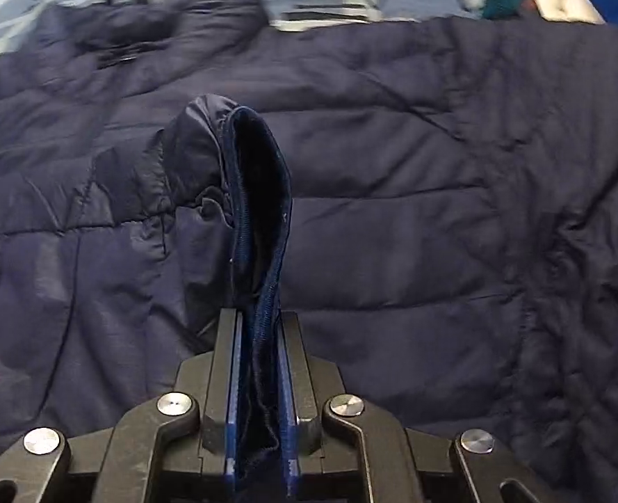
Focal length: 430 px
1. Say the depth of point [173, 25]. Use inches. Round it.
11in.
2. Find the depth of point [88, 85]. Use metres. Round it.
0.24m.
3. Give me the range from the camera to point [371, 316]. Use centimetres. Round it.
15cm.
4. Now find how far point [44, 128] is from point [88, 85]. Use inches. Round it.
2in.
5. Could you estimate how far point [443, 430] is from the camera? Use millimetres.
136mm.
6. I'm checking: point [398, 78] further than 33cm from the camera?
No.
